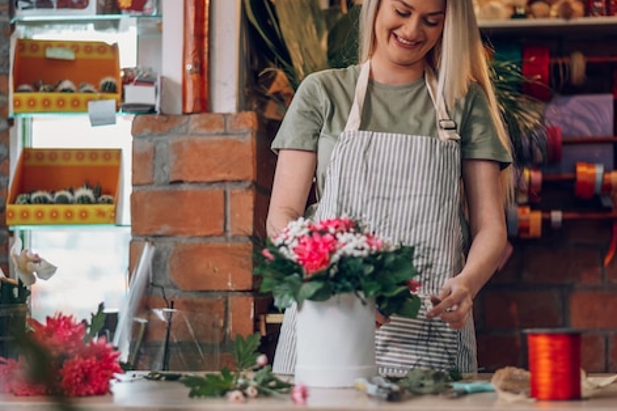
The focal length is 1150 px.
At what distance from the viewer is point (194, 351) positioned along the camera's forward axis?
9.24 ft

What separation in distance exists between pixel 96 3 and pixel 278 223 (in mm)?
1315

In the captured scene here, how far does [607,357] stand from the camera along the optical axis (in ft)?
12.7

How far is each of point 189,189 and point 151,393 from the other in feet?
4.80

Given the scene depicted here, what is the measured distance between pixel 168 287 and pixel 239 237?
0.23 meters

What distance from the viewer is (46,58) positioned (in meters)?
3.20

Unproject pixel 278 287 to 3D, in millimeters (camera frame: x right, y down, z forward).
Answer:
(-42, 113, 1587)

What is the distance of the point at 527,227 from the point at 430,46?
1.63m

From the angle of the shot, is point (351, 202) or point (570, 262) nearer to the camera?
point (351, 202)

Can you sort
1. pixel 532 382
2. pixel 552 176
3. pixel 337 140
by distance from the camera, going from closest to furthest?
pixel 532 382 → pixel 337 140 → pixel 552 176

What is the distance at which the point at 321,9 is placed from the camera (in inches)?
143

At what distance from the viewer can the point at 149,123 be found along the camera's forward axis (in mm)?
3005

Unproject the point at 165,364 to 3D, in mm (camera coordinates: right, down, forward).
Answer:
(-351, 391, 2807)

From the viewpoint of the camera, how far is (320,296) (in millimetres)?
1568

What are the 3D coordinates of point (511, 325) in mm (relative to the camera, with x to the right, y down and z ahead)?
(686, 405, 3894)

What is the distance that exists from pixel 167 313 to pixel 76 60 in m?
0.82

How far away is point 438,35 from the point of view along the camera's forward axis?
2.22 metres

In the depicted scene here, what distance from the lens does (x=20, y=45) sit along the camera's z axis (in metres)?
3.18

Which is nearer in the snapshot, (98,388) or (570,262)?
(98,388)

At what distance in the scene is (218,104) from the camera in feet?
9.89

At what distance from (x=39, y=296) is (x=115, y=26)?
79cm

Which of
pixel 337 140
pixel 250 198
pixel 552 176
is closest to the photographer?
pixel 337 140

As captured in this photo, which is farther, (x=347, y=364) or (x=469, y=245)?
(x=469, y=245)
